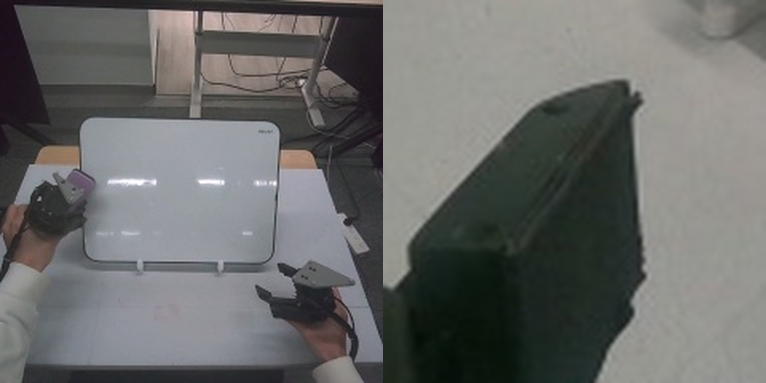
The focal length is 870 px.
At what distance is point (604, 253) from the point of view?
0.295 feet

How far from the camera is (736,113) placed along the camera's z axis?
19.3 cm

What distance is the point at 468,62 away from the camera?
0.216 metres

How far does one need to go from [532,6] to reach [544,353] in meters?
0.158

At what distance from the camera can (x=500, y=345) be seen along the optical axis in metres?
0.074

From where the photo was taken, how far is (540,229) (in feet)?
0.248

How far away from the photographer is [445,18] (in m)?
0.226

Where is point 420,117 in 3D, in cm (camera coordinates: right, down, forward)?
(-3.2, -1.7, 20.8)

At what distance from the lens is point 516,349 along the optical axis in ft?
0.243

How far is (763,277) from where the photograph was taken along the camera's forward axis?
0.553 feet

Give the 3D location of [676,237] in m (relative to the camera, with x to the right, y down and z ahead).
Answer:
(0.021, 0.009, 0.178)

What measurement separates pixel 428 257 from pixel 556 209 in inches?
0.43

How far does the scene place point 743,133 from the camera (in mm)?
189

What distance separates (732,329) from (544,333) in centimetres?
9.4

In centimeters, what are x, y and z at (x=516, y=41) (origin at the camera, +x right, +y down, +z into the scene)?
(-1.3, -3.6, 21.8)
